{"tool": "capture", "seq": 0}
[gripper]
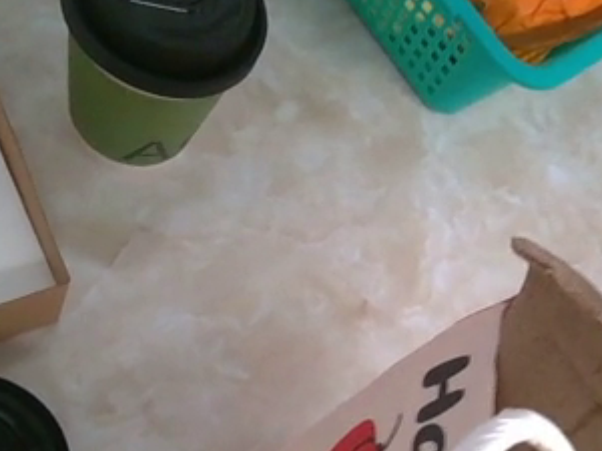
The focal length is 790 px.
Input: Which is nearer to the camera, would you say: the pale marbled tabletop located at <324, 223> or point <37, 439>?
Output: point <37, 439>
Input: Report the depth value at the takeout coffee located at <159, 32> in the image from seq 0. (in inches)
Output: 13.2 inches
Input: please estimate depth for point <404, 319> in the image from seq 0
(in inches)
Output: 18.2 inches
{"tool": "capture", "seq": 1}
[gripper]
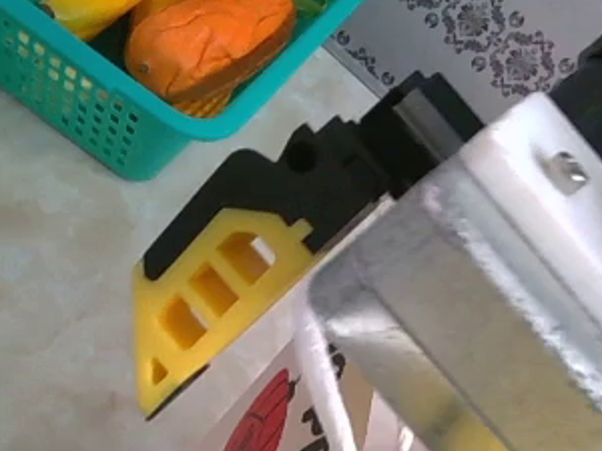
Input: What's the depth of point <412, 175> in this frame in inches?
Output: 6.7 inches
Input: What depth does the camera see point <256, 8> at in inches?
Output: 21.7 inches
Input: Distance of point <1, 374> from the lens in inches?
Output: 16.8 inches
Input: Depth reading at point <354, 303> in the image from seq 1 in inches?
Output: 4.2 inches
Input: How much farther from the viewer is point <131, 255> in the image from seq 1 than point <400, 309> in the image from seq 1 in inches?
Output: 15.8 inches
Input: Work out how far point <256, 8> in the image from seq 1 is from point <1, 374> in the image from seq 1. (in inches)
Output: 11.3 inches
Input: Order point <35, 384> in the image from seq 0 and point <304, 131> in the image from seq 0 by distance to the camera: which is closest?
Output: point <35, 384> in the image from seq 0
